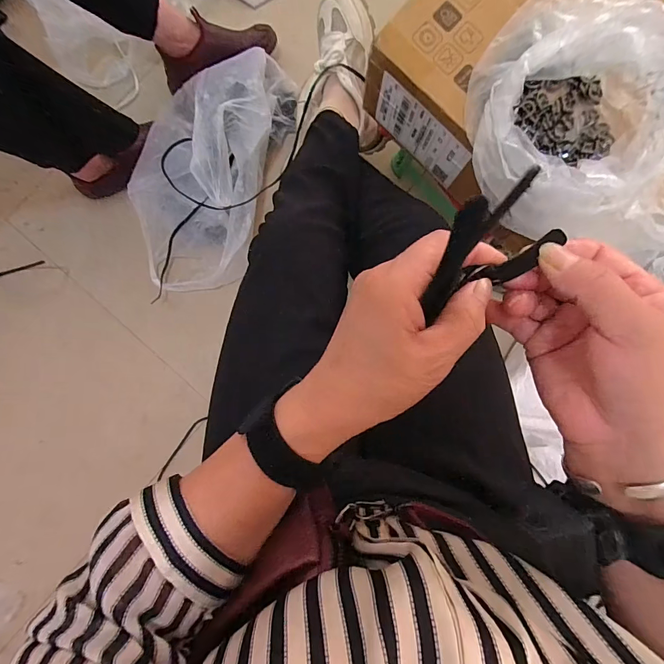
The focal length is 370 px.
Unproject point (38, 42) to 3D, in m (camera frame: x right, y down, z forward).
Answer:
(-0.649, -0.641, 0.810)

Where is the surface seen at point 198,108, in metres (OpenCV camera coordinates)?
(-0.223, -0.374, 0.612)

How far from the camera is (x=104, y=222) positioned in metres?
0.735

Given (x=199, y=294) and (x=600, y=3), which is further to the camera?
(x=199, y=294)

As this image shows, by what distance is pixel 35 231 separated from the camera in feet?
2.467

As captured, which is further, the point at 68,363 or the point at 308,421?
the point at 68,363

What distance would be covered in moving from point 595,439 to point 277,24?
0.956 metres

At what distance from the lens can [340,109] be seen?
0.606 metres

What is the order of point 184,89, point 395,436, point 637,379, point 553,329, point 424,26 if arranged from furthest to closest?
point 184,89
point 424,26
point 395,436
point 553,329
point 637,379

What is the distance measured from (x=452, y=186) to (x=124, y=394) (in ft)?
2.309

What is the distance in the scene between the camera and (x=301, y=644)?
14.6cm

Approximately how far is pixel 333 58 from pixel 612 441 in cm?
64.3

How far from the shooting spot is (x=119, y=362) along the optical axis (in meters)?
0.740

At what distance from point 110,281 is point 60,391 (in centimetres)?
24.4

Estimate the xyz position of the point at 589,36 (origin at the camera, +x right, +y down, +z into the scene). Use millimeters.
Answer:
(227, -260, 322)

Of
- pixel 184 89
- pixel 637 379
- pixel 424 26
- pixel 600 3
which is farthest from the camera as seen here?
pixel 184 89

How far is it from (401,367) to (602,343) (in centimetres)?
9.7

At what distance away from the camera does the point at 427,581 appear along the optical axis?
0.159 metres

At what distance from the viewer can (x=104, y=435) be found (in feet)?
2.459

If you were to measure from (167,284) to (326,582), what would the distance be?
2.260 ft

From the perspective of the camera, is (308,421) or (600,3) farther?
(600,3)

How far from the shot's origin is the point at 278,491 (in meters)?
0.204

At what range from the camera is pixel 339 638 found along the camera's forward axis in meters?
0.148
